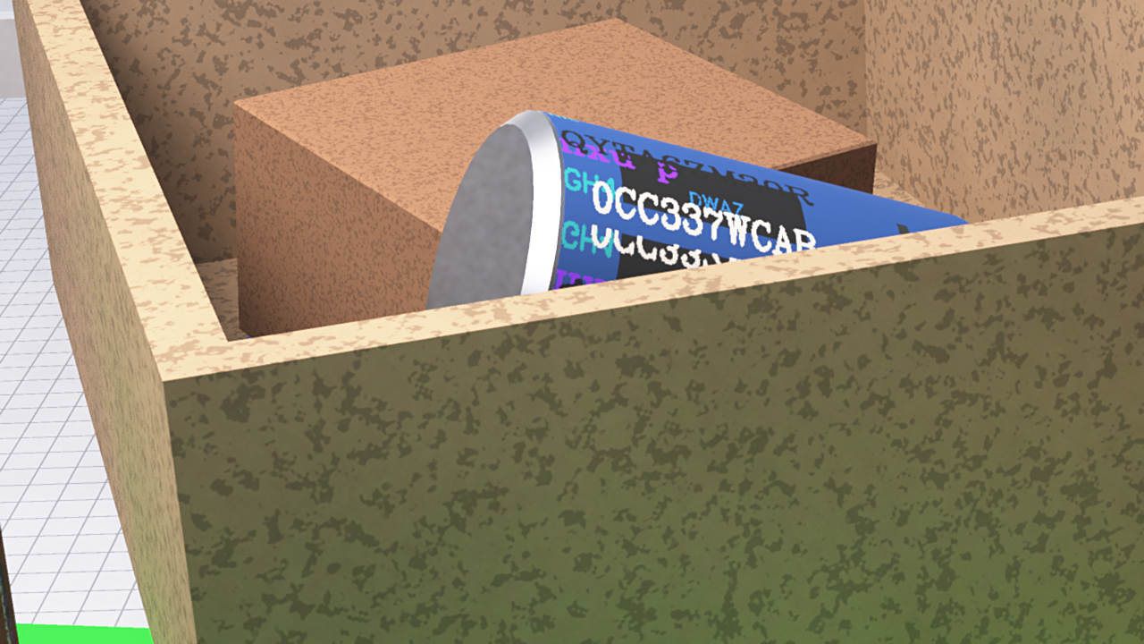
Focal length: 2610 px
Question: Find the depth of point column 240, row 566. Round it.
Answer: about 49 cm

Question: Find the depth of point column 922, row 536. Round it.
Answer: about 52 cm

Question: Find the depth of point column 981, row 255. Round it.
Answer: about 51 cm

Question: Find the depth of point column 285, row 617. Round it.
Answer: about 49 cm

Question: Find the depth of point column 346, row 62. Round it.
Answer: about 86 cm

